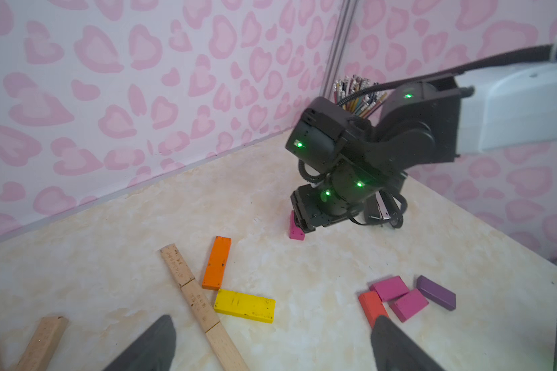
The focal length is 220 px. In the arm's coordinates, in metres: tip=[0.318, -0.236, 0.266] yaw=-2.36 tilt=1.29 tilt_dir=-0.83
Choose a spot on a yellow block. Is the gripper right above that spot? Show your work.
Yellow block: at (240, 305)
Spot straight below the gripper: below the picture
Offset right in the picture ≈ -0.017 m
Offset up in the picture ≈ 0.109 m
Picture right, in the arm's axes = (cos(yaw), sin(yaw)) = (cos(-2.36), sin(-2.36)) = (-0.710, -0.704)
Picture up, in the arm's axes = (-sin(yaw), cos(yaw)) = (0.704, -0.710)
Move = offset right * picture right + offset up * picture up = -0.017 * (-0.710, -0.704) + 0.109 * (0.704, -0.710) = (0.089, -0.065) m
Target = tip + move = (0.318, -0.236) + (0.089, -0.065) = (0.407, -0.301) m
Length of the move = sqrt(0.089^2 + (-0.065)^2) = 0.110 m
Lined up (within 0.02 m)? 0.110 >= 0.02, so no
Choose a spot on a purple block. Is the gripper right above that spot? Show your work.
Purple block: at (434, 291)
Spot straight below the gripper: below the picture
Offset right in the picture ≈ 0.319 m
Offset up in the picture ≈ 0.147 m
Picture right, in the arm's axes = (cos(yaw), sin(yaw)) = (cos(-2.36), sin(-2.36)) = (-0.710, -0.704)
Picture up, in the arm's axes = (-sin(yaw), cos(yaw)) = (0.704, -0.710)
Move = offset right * picture right + offset up * picture up = 0.319 * (-0.710, -0.704) + 0.147 * (0.704, -0.710) = (-0.123, -0.329) m
Target = tip + move = (0.318, -0.236) + (-0.123, -0.329) = (0.195, -0.565) m
Length of the move = sqrt((-0.123)^2 + (-0.329)^2) = 0.351 m
Lined up (within 0.02 m)? 0.351 >= 0.02, so no
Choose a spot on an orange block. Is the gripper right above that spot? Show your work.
Orange block: at (211, 283)
Spot straight below the gripper: below the picture
Offset right in the picture ≈ -0.066 m
Offset up in the picture ≈ 0.139 m
Picture right, in the arm's axes = (cos(yaw), sin(yaw)) = (cos(-2.36), sin(-2.36)) = (-0.710, -0.704)
Picture up, in the arm's axes = (-sin(yaw), cos(yaw)) = (0.704, -0.710)
Move = offset right * picture right + offset up * picture up = -0.066 * (-0.710, -0.704) + 0.139 * (0.704, -0.710) = (0.145, -0.052) m
Target = tip + move = (0.318, -0.236) + (0.145, -0.052) = (0.463, -0.288) m
Length of the move = sqrt(0.145^2 + (-0.052)^2) = 0.154 m
Lined up (within 0.02 m)? 0.154 >= 0.02, so no
